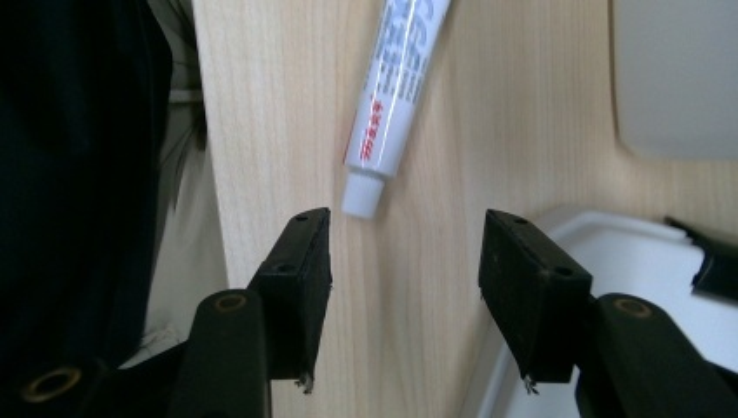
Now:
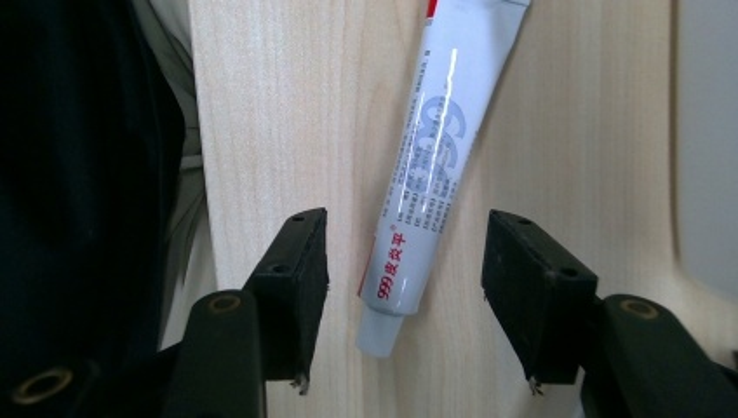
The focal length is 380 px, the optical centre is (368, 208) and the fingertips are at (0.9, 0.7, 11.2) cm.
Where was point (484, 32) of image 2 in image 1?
out of view
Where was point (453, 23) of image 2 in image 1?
out of view
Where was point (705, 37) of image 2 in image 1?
out of view
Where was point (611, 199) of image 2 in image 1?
[562, 84]
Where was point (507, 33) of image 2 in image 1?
out of view
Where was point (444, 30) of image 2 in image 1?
out of view
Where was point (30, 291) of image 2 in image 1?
[30, 194]
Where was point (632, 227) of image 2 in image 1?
[580, 109]
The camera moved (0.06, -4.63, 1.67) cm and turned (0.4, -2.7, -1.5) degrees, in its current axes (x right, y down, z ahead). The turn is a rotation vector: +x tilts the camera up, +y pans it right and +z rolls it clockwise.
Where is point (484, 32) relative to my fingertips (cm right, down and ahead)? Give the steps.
Same point in image 1: out of view, so can't triangulate
Estimated depth ≈ 12.6 cm
Right of the camera = (x - centre x) * depth / focal length = (484 - 368) * 12.6 / 380 = 3.8 cm
Down from the camera = (y - centre y) * depth / focal length = (32 - 208) * 12.6 / 380 = -5.8 cm
From the fingertips = (right, down, depth) - fingertips = (3.8, -5.8, 12.6) - (0.9, 0.7, 11.2) = (2.9, -6.5, 1.4) cm
Between the fingers? no
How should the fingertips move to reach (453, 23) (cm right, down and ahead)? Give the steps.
Same point in image 1: out of view, so can't triangulate
Estimated depth ≈ 12.6 cm
Right of the camera = (x - centre x) * depth / focal length = (453 - 368) * 12.6 / 380 = 2.8 cm
Down from the camera = (y - centre y) * depth / focal length = (23 - 208) * 12.6 / 380 = -6.1 cm
From the fingertips = (right, down, depth) - fingertips = (2.8, -6.1, 12.6) - (0.9, 0.7, 11.2) = (1.9, -6.8, 1.4) cm
Between the fingers? no
